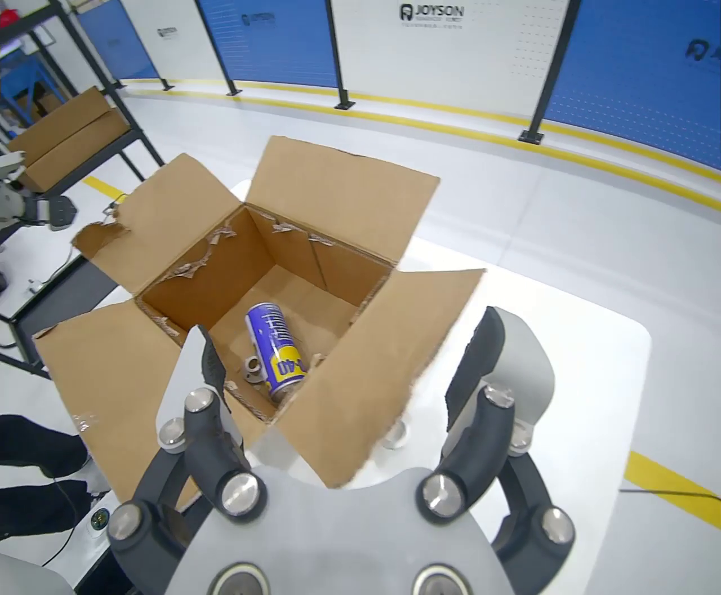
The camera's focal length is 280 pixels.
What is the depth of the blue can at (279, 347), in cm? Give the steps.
Real size ≈ 5.7 cm
Edges: (258, 356), (293, 342)
Size in pixels = √((293 − 258)² + (356 − 342)²) = 38 px
Distance from the camera = focal length × real size / size in pixels = 280 × 5.7 / 38 = 42.0 cm
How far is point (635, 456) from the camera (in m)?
0.797
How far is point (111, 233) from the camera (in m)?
0.388
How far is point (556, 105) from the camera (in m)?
1.572
